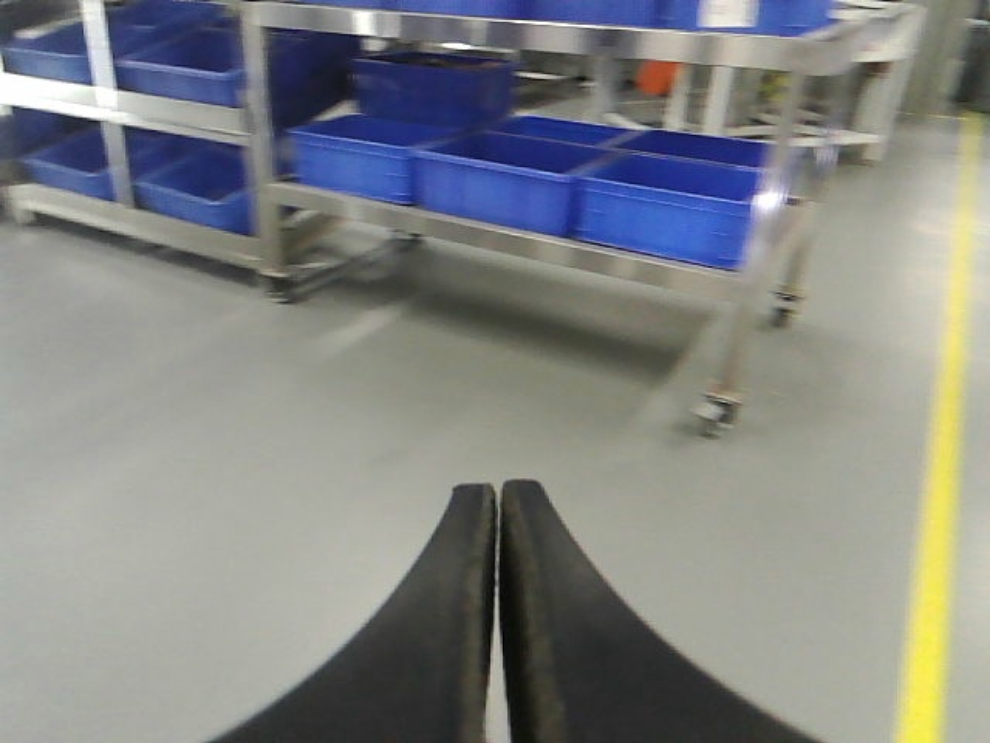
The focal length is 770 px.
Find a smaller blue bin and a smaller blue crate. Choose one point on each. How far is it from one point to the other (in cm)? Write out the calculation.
Smaller blue bin: pixel (359, 155), depth ~ 219.7 cm
Smaller blue crate: pixel (678, 209), depth ~ 181.5 cm
Offset across the image ~ 84.8 cm
Depth offset = 219.7 - 181.5 = 38.2 cm
Distance = sqrt(offset across the image**2 + depth offset**2) = sqrt(84.8**2 + 38.2**2) = 93.0 cm
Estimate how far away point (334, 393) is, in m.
1.99
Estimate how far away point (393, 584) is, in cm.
138.8
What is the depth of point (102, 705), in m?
1.15
